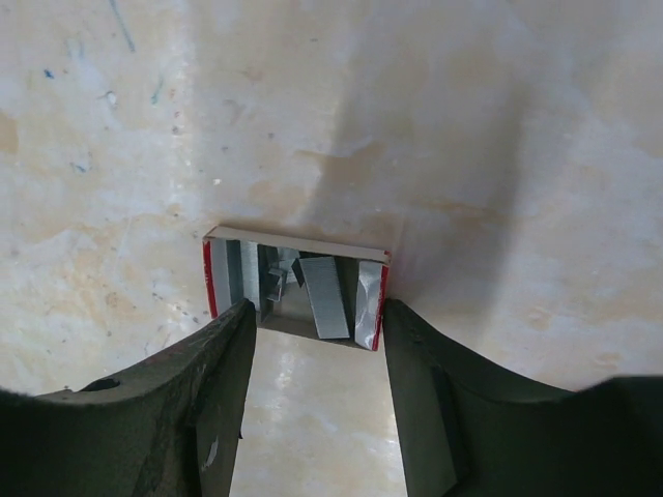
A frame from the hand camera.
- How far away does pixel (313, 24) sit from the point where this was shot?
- 11.6cm.
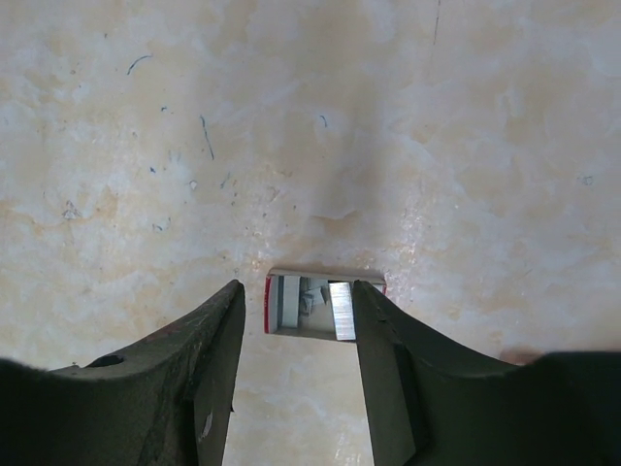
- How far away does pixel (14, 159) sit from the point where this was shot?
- 22.9cm.
